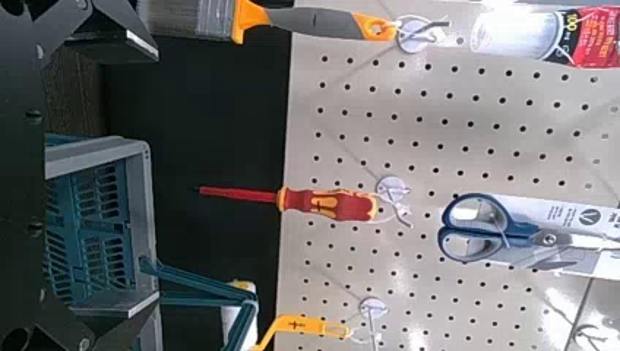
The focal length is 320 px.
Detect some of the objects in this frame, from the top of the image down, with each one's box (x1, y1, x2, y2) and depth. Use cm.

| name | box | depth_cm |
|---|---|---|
| white pegboard | [278, 0, 620, 351] | 36.3 |
| yellow plastic tool | [231, 0, 398, 44] | 27.4 |
| teal plastic crate | [44, 159, 135, 304] | 32.5 |
| white hook | [376, 176, 414, 228] | 38.8 |
| red screwdriver | [196, 187, 379, 222] | 31.6 |
| blue scissors | [439, 193, 620, 263] | 29.7 |
| yellow plastic tool | [252, 314, 352, 351] | 40.0 |

